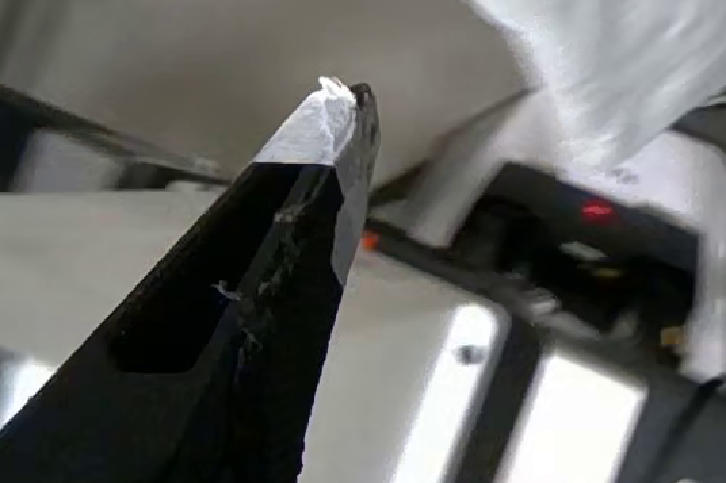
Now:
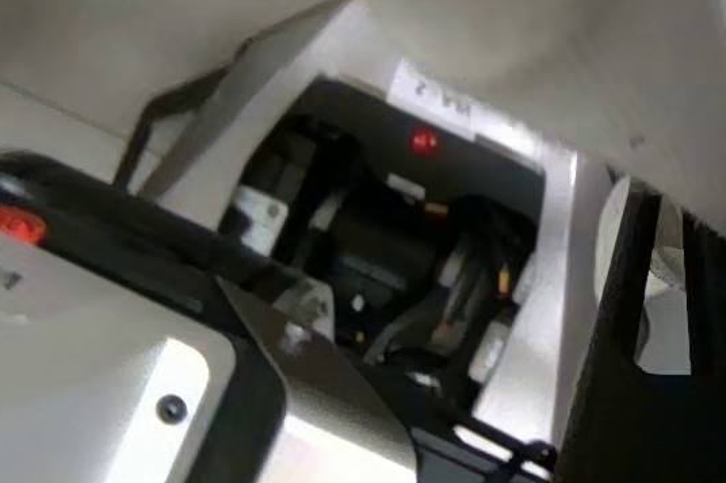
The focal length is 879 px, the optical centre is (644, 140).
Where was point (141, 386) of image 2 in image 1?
[446, 338]
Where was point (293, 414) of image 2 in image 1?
[550, 357]
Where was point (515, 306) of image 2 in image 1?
[679, 357]
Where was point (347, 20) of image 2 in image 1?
[527, 112]
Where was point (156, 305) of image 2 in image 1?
[452, 284]
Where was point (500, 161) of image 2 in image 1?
[661, 225]
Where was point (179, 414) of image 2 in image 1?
[473, 356]
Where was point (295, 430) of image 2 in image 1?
[553, 368]
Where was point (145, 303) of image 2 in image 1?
[445, 283]
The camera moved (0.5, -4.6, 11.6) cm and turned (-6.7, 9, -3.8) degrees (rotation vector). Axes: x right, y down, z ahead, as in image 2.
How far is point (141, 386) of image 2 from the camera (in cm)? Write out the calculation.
Same point in image 1: (446, 338)
Lens distortion: small
With the camera's turn undone = (446, 338) rotated by (6.7, -9, 3.8) degrees = (290, 221)
Shift in y = 221 − 386 = -165 px
Pixels from centre = 221 − 140 = 81 px
Depth = (focal length × move down − pixels from centre × move ahead) ÷ shift = (879 × (-4.6) − 81 × 11.6) ÷ (-165) = (-4043.4 − 939.6) ÷ (-165) = -4983 ÷ (-165) = 30.2 cm
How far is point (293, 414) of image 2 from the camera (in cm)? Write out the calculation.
Same point in image 1: (550, 357)
Lens distortion: small
With the camera's turn undone = (550, 357) rotated by (6.7, -9, 3.8) degrees = (399, 244)
Shift in y = 244 − 414 = -170 px
Pixels from centre = 244 − 140 = 104 px
Depth = (focal length × move down − pixels from centre × move ahead) ÷ shift = (879 × (-4.6) − 104 × 11.6) ÷ (-170) = (-4043.4 − 1206.4) ÷ (-170) = -5249.8 ÷ (-170) = 30.9 cm
